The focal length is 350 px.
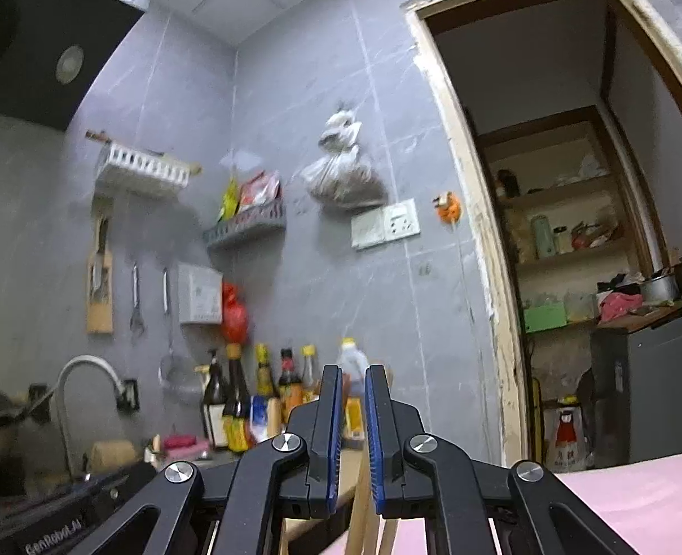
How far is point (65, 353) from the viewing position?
589 mm

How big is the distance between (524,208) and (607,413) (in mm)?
1273

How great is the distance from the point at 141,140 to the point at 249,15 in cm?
78.9

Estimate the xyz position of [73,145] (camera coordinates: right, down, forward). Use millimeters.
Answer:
(-710, -353, 670)

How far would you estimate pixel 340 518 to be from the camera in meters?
0.448

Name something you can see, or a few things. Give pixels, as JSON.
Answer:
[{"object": "range hood", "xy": [0, 21]}]

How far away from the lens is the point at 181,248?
3.108 feet

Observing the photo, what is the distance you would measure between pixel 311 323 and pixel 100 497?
2.630ft

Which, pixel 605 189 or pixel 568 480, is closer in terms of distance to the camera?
pixel 568 480

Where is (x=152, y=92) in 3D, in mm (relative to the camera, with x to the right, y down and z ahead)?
(-627, -617, 911)

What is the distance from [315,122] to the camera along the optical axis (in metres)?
0.987

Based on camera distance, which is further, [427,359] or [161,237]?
[161,237]

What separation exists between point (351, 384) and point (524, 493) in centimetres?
69.5

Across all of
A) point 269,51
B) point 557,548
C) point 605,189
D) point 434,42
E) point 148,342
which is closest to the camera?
point 557,548

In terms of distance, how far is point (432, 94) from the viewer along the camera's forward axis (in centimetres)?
79.4

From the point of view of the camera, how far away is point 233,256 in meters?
1.109

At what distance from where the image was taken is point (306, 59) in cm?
105.4

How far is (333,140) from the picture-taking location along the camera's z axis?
0.827m
